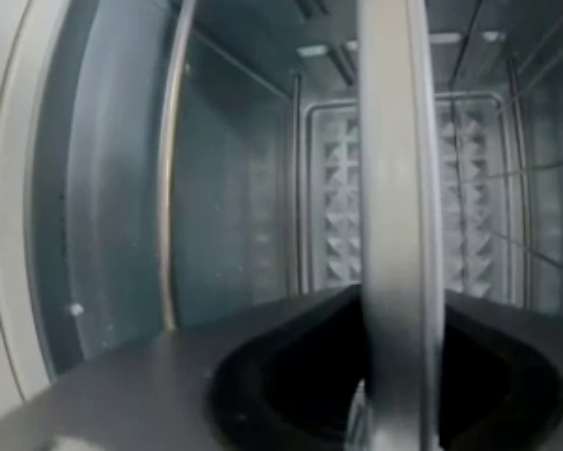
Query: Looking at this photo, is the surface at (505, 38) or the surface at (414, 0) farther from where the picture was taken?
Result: the surface at (505, 38)
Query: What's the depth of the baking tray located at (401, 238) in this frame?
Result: 7.5 centimetres
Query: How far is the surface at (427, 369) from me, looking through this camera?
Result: 7.5 centimetres
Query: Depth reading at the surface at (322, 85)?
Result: 22.4 centimetres
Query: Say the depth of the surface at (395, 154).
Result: 7.3 centimetres
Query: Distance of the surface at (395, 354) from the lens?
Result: 8.2 centimetres
